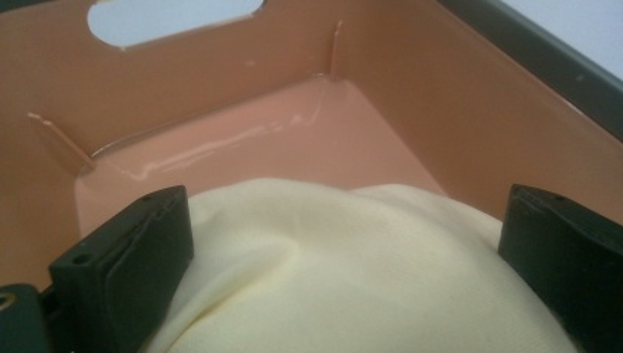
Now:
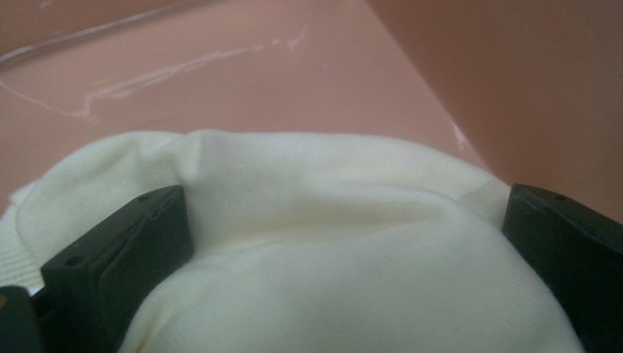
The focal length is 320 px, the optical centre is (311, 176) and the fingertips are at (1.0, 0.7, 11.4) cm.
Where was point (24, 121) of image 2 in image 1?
[114, 186]
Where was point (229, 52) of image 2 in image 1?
[260, 131]
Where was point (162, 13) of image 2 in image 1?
[212, 107]
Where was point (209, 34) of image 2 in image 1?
[245, 119]
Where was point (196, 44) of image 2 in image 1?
[235, 127]
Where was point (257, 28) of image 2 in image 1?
[281, 114]
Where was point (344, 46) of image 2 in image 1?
[347, 125]
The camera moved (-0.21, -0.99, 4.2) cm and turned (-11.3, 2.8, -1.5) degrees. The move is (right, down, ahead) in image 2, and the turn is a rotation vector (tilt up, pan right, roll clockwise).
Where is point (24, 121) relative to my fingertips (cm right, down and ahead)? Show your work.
In image 1: (114, 186)
Lens distortion: small
Without the rotation = (114, 186) rotated by (11.3, -2.8, 1.5) degrees = (89, 116)
Parallax in x = 89 − 24 = 65 px
Pixels from centre = 89 − 311 = -222 px
Depth = (focal length × move right − pixels from centre × move ahead) / parallax = (320 × (-0.21) − (-222) × 4.2) / 65 = (-67.2 − (-932.4)) / 65 = 865.2 / 65 = 13.3 cm
Right of the camera ≈ -12.1 cm
Down from the camera ≈ -2.3 cm
From the fingertips = (right, down, depth) − fingertips = (-12.1, -2.3, 13.3) − (1.0, 0.7, 11.4) = (-13.1, -3.0, 1.9) cm
Is that point where the fingertips would close? no
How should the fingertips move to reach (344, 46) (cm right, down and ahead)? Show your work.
In image 1: (347, 125)
Lens distortion: small, but the point shifts too little to triangulate reliably
Depth ≈ 14.9 cm
Right of the camera = (x − centre x) × depth / focal length = (344 − 311) × 14.9 / 320 = 1.5 cm
Down from the camera = (y − centre y) × depth / focal length = (46 − 176) × 14.9 / 320 = -6.1 cm
From the fingertips = (right, down, depth) − fingertips = (1.5, -6.1, 14.9) − (1.0, 0.7, 11.4) = (0.5, -6.8, 3.5) cm
Is that point where the fingertips would close? no
